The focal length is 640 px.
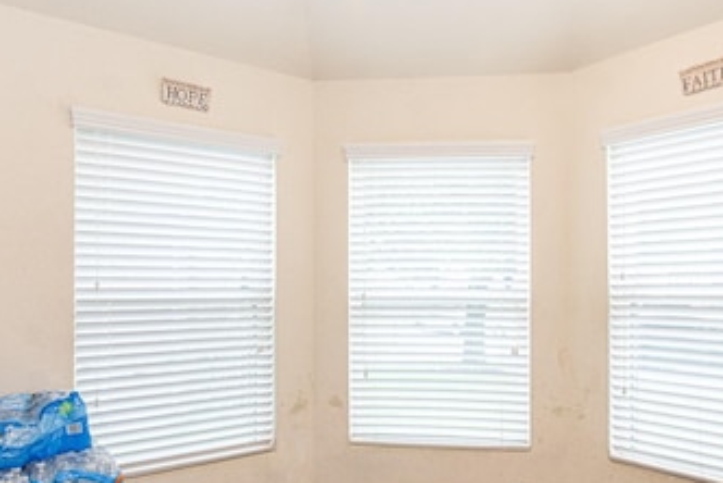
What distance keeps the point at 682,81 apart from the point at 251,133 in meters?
1.96

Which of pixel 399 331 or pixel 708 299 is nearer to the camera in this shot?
pixel 708 299

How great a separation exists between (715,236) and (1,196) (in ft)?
9.30

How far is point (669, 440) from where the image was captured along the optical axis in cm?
265

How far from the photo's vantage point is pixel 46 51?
2.71 metres

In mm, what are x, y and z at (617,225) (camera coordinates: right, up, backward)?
(1189, 68, -2915)

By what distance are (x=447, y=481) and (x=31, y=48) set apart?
2.65m

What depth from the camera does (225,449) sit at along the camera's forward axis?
9.87ft

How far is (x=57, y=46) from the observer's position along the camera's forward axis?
2736 millimetres

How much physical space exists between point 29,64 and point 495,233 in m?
2.14

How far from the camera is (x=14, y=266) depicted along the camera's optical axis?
2.58 metres

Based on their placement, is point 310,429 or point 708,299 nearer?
point 708,299

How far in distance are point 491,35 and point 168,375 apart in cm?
216

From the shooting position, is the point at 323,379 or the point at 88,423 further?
the point at 323,379

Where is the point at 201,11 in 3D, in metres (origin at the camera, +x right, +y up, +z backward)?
(-0.68, 0.98, -2.93)

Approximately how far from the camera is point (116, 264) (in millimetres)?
2813

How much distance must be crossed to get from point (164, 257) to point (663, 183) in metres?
2.23

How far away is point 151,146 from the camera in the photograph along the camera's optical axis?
116 inches

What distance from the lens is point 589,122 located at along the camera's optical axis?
306cm

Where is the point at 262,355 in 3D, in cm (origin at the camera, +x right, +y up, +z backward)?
(-48, -58, -316)

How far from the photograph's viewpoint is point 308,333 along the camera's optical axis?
329 cm
